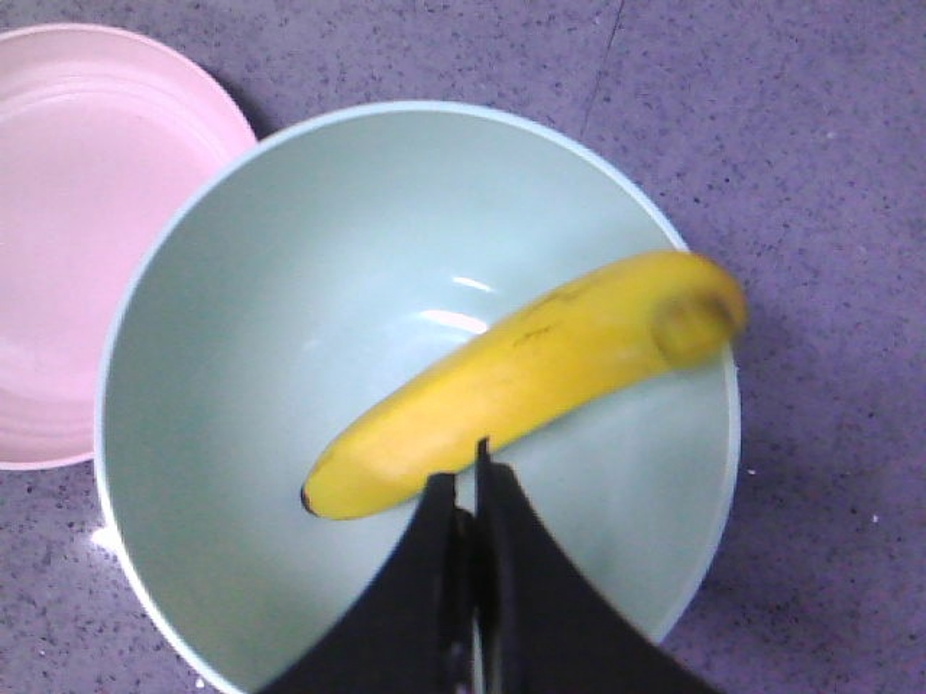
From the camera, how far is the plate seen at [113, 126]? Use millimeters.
340 millimeters.
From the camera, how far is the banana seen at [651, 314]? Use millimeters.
213 millimeters.
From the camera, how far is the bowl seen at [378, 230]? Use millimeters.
288 millimeters.
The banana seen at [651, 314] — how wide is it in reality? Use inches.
1.5 inches.
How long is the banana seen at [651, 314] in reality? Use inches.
6.6 inches.
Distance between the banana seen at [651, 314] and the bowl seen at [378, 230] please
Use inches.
4.8 inches.
